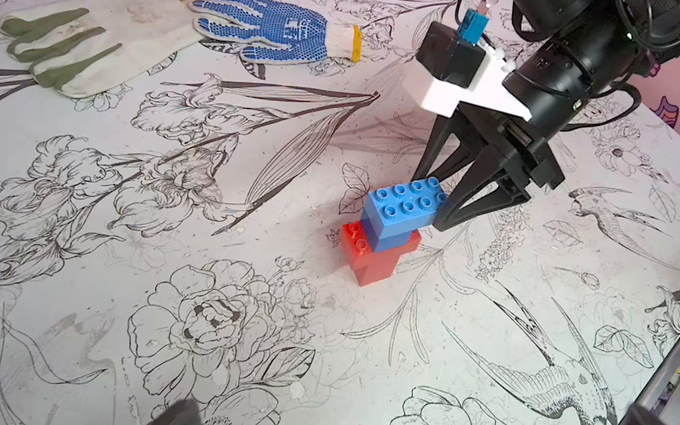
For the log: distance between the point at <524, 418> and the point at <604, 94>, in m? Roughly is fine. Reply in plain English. The estimated distance from the point at <604, 94> to the point at <524, 418> is 0.26 meters.
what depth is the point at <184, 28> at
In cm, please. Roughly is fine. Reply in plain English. Relative to the camera, the point at <184, 28> sits at a depth of 54 centimeters.
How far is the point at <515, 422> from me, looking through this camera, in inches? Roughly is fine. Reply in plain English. In camera coordinates, the point at <515, 422> has a depth of 14 inches.
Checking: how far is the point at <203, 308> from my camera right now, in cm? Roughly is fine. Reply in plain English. Seen from the camera, the point at <203, 308> lies at a depth of 37 centimeters.
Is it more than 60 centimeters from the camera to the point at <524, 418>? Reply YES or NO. NO.
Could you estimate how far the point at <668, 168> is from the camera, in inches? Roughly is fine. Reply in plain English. The point at <668, 168> is at a depth of 22 inches.
